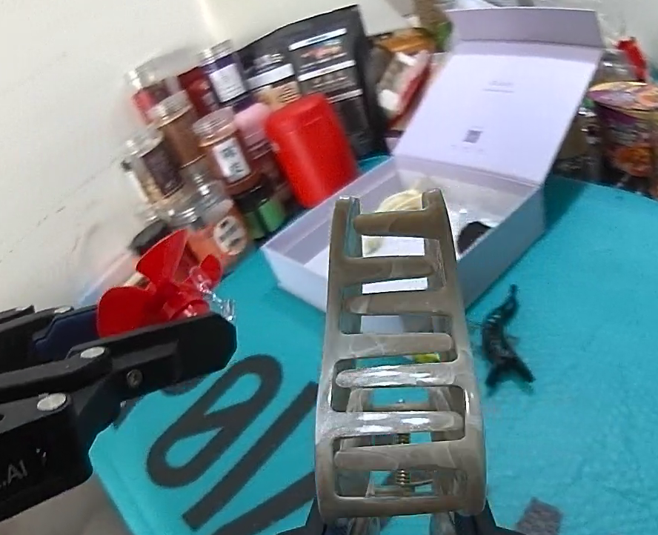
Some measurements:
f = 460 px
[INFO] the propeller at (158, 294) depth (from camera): 14.5 cm
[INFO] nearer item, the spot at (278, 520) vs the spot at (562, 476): the spot at (562, 476)
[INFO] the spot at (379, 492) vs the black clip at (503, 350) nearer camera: the spot at (379, 492)
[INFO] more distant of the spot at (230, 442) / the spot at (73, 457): the spot at (230, 442)
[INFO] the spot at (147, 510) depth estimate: 35.0 cm
